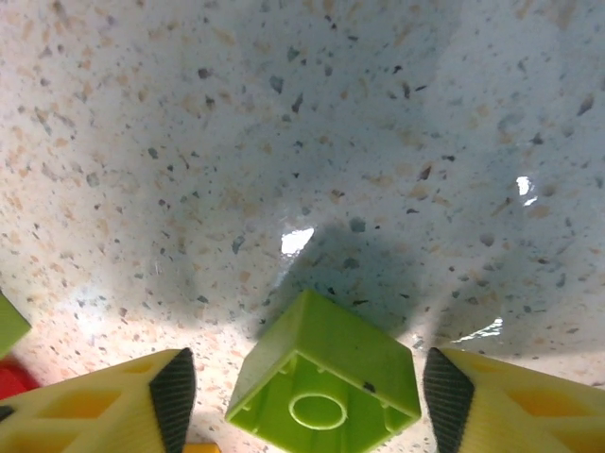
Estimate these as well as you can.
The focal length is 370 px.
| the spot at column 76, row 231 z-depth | 9 centimeters. |
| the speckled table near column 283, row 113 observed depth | 7 centimeters. |
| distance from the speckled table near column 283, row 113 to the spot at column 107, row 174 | 4 centimeters. |
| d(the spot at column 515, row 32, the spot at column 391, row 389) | 7 centimeters. |
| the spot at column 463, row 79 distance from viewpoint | 7 centimeters. |
